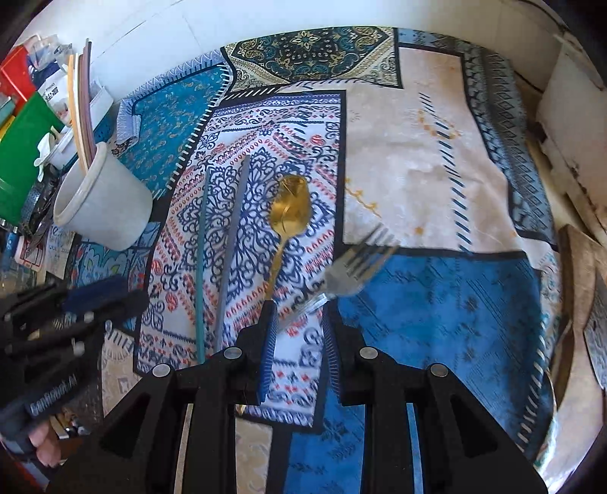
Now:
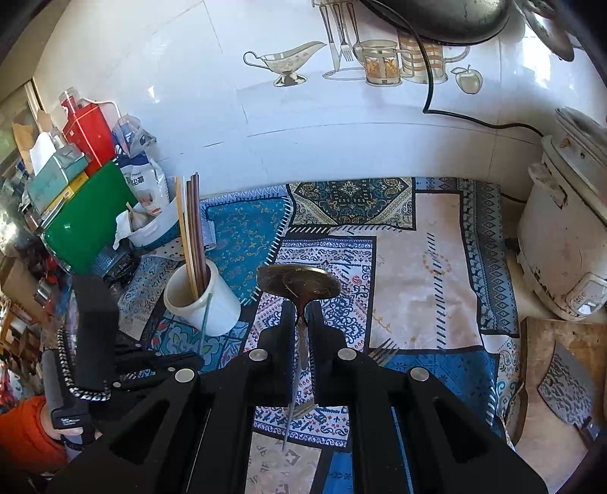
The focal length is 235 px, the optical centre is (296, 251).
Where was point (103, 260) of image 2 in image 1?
[32, 198]
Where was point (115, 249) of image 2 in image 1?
[40, 181]
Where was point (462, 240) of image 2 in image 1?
[469, 109]
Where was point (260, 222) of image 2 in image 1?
[192, 100]
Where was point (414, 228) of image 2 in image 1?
[399, 86]
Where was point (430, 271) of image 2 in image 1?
[431, 133]
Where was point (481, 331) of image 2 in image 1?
[517, 231]
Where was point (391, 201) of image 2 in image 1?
[365, 55]
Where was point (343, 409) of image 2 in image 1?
[303, 360]
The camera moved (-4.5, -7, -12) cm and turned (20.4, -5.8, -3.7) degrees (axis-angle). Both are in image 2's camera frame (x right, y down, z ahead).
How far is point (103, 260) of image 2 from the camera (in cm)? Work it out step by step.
Same point in image 1: (32, 198)
Lens distortion: too large to triangulate
Depth ≈ 44.1 cm
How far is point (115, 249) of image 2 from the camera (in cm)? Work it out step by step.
Same point in image 1: (40, 181)
Lens distortion: too large to triangulate
Depth ≈ 44.4 cm
